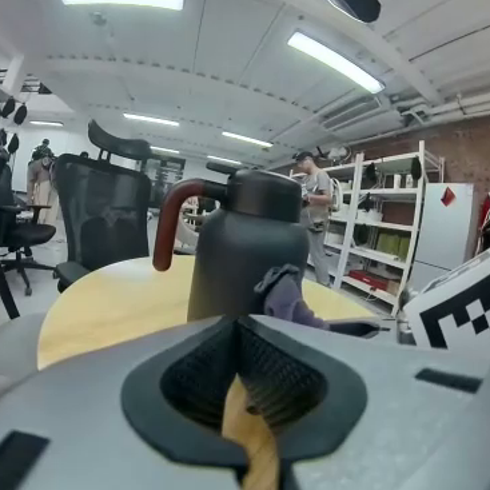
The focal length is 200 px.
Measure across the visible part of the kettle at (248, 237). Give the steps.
Real span ≈ 16.3 cm
Edges: (155, 246), (305, 232)
Span in pixels = √((305 − 155)² + (246 − 232)²) = 151 px
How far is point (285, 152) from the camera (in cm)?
505.4
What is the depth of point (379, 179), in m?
2.820
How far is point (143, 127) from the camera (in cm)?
460.0
